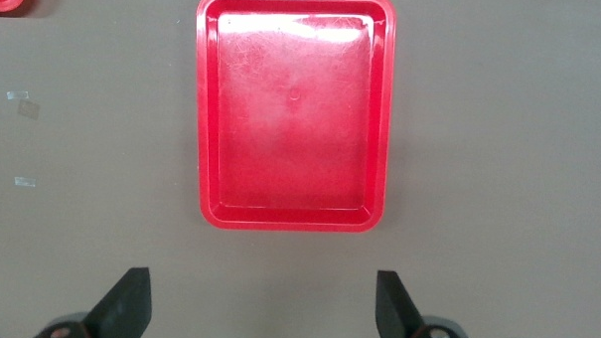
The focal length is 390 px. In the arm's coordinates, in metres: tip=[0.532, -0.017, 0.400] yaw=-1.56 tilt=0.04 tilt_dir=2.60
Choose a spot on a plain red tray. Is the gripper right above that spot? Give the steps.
Plain red tray: at (295, 65)
Going straight down, the gripper lands at: (288, 138)
Offset right in the image ≈ 0.012 m
Offset up in the image ≈ 0.106 m
Image right, in the arm's axes = (cos(yaw), sin(yaw)) = (cos(-1.56), sin(-1.56)) = (0.011, -1.000)
Image up, in the arm's axes = (-sin(yaw), cos(yaw)) = (1.000, 0.011)
Move = offset right × image right + offset up × image up = 0.012 × (0.011, -1.000) + 0.106 × (1.000, 0.011) = (0.106, -0.011) m
Goal = tip + move = (0.532, -0.017) + (0.106, -0.011) = (0.638, -0.028) m
Length of the move = √(0.106² + (-0.011)²) = 0.107 m
Lined up (within 0.02 m)? 0.107 ≥ 0.02, so no
